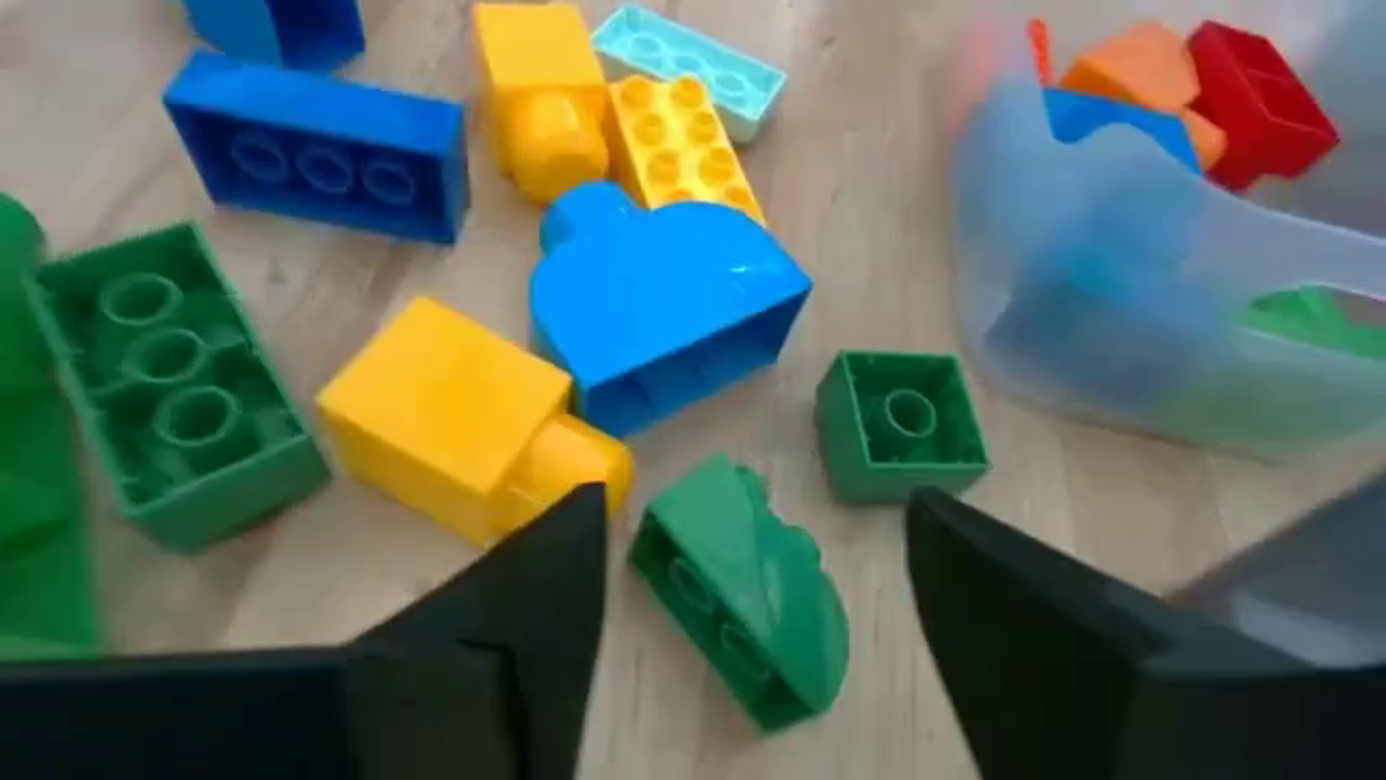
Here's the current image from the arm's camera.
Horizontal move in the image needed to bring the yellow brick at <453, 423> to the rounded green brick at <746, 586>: right.
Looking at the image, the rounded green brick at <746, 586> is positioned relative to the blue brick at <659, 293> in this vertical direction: down.
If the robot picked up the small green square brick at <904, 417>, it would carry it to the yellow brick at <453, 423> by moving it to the left in the frame.
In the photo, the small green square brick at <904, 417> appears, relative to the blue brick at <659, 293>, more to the right.
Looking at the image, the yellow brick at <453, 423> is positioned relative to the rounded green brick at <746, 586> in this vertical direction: up.
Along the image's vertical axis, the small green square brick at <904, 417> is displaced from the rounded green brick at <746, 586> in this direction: up.
